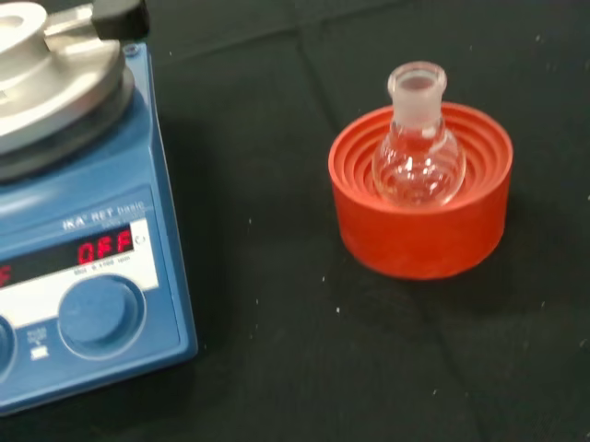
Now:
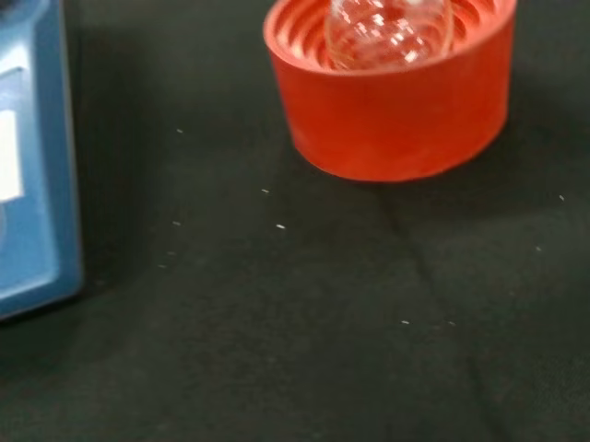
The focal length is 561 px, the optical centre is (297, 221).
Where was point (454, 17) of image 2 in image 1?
[467, 159]
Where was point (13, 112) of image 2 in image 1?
[145, 220]
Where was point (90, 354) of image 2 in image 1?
[205, 405]
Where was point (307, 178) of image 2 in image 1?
[355, 271]
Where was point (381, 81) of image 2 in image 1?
[419, 217]
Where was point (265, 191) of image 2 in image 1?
[324, 279]
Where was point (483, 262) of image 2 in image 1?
[488, 349]
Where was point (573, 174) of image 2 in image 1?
[552, 284]
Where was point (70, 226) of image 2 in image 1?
[188, 307]
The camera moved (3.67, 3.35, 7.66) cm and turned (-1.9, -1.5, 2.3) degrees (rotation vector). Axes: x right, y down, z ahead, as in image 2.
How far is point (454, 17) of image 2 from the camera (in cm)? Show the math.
Same point in image 1: (467, 159)
Lens distortion: small
With the camera's turn undone = (467, 159) rotated by (1.9, 1.5, -2.3) degrees = (481, 132)
Disparity in y = 132 - 17 = 115 px
Pixels from centre = 132 - 221 = -89 px
Depth = (focal length * move down - pixels from centre * move ahead) / disparity = (561 * 3.35 - (-89) * 7.66) / 115 = (1879.35 - (-681.74)) / 115 = 2561.09 / 115 = 22.3 cm
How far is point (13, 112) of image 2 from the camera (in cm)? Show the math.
Same point in image 1: (145, 220)
Lens distortion: small
With the camera's turn undone = (145, 220) rotated by (1.9, 1.5, -2.3) degrees = (160, 207)
Disparity in x = 160 - 13 = 147 px
Pixels from centre = 160 - 297 = -137 px
Depth = (focal length * move right - pixels from centre * move ahead) / disparity = (561 * 3.67 - (-137) * 7.66) / 147 = (2058.87 - (-1049.42)) / 147 = 3108.29 / 147 = 21.1 cm
